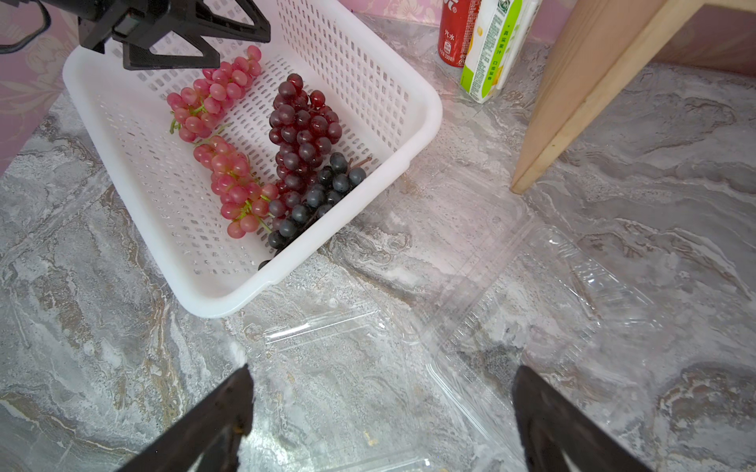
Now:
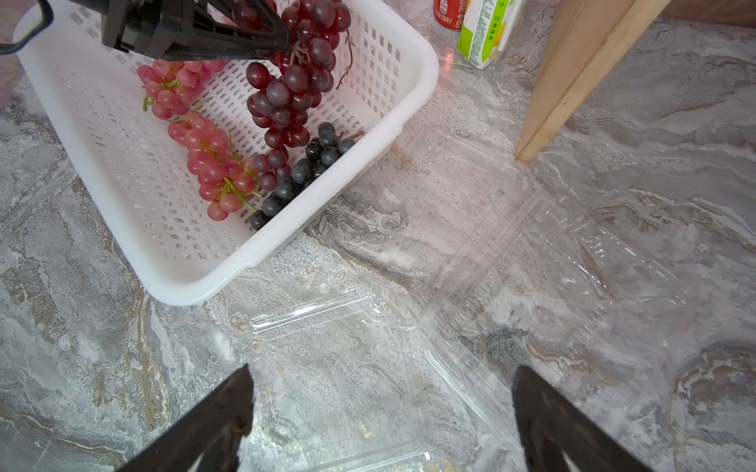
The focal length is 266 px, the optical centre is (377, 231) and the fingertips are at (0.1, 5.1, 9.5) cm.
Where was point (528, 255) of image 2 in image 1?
[523, 277]
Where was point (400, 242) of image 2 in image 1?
[404, 262]
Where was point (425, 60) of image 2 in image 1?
[429, 104]
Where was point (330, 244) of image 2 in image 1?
[339, 262]
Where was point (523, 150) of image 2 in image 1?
[518, 181]
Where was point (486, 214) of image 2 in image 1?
[484, 238]
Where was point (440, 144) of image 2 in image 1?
[442, 172]
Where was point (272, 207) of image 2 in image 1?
[288, 228]
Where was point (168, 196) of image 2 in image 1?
[193, 214]
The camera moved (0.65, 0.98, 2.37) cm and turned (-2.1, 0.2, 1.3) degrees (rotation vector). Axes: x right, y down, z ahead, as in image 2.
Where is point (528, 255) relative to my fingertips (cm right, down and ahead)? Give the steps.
In image 1: (523, 277)
Lens distortion: small
Corrected for the turn = (523, 277) rotated by (2.1, -0.2, -1.3) degrees = (522, 264)
Disparity in y = 264 - 255 = 9 px, too small to triangulate
Estimated depth ~ 26.3 cm
Right of the camera ~ 14.9 cm
Down from the camera ~ 2.2 cm
From the fingertips = (right, down, depth) - fingertips = (14.9, 2.2, 26.3) - (0.1, 5.1, 9.5) = (14.8, -2.9, 16.8) cm
Would closing now pinch that exact spot? no
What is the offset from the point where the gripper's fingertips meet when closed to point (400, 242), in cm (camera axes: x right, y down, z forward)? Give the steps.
In image 1: (404, 262)
Lens distortion: small, but non-square pixels can throw off triangulation
Estimated depth ~ 27.8 cm
Right of the camera = (x - centre x) * depth / focal length = (400 - 377) * 27.8 / 266 = 2.4 cm
Down from the camera = (y - centre y) * depth / focal length = (242 - 231) * 27.8 / 266 = 1.1 cm
From the fingertips = (right, down, depth) - fingertips = (2.4, 1.1, 27.8) - (0.1, 5.1, 9.5) = (2.3, -4.0, 18.3) cm
Would closing now pinch that exact spot? no
